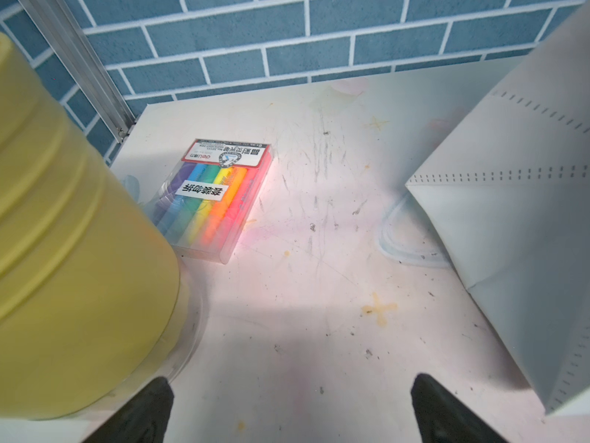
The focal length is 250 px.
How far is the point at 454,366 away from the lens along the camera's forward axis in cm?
14.8

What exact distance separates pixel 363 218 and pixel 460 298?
9.2 cm

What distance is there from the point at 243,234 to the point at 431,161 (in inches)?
6.43

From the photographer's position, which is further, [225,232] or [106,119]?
[106,119]

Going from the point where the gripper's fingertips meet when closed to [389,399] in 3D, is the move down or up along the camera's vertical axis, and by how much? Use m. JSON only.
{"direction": "down", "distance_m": 0.042}

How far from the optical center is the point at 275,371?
0.16 m

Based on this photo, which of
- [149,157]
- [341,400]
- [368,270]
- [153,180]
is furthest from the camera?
[149,157]

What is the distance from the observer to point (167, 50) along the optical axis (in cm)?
35.7

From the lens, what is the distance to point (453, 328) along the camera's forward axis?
0.531 feet

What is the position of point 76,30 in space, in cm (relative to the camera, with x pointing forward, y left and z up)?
(32.0, 27.3, 22.2)

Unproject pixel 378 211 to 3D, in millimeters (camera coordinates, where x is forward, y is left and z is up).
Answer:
(227, -75, 7)

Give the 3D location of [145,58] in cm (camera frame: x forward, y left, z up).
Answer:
(36.2, 21.3, 21.5)

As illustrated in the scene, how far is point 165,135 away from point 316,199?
24.0 cm

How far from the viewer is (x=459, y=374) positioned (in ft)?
0.48

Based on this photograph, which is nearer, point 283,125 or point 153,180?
point 153,180

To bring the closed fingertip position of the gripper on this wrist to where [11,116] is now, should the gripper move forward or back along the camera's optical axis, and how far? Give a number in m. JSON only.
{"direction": "back", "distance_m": 0.021}

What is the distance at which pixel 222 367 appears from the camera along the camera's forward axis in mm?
160

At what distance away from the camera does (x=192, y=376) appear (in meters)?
0.16

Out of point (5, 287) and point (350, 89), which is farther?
point (350, 89)

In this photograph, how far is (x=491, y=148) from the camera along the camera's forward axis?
15.5 centimetres

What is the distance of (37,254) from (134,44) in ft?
1.26

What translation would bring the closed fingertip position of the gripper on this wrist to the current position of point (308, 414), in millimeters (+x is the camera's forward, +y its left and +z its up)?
(49, -9, -51)

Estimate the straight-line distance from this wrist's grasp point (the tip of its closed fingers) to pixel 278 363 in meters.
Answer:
0.08

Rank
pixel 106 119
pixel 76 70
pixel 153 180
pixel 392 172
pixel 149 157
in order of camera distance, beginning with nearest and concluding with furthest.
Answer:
pixel 392 172, pixel 153 180, pixel 149 157, pixel 76 70, pixel 106 119

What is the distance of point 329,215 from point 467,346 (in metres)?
0.13

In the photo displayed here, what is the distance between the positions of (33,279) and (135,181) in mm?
235

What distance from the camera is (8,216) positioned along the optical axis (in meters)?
0.07
